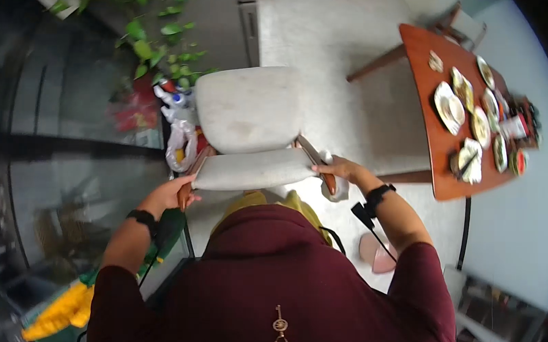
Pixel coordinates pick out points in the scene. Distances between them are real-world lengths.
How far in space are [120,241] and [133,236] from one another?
1.13 inches

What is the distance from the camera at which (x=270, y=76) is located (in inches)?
34.71

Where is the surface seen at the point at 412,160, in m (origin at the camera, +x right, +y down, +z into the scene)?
(1.080, -0.111, 1.374)

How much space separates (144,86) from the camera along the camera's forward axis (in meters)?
1.06

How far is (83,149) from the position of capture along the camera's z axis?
0.85m

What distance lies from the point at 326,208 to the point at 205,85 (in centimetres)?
103.1

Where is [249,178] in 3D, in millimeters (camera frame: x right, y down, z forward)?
(-69, 21, 584)

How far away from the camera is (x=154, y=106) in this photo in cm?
115.4

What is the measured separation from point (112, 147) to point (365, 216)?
45.64 inches

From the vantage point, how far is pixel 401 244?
0.33 m

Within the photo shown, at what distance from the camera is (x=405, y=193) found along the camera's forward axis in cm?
148.9

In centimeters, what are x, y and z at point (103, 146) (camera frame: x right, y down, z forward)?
(-89.1, -15.8, 83.6)

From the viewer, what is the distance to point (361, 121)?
4.457 ft

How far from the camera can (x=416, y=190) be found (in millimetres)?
1456

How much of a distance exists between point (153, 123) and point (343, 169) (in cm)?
123.7

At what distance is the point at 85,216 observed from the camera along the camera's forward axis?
1.05 meters

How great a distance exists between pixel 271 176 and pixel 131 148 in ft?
2.73
